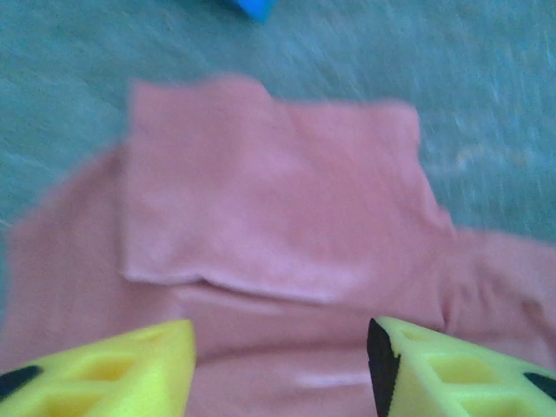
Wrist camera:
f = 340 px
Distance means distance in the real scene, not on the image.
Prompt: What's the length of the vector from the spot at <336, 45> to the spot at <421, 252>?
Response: 156 mm

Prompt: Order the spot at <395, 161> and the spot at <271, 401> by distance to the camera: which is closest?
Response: the spot at <271, 401>

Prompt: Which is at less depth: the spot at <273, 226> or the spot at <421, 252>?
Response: the spot at <273, 226>

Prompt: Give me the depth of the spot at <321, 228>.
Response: 219 mm

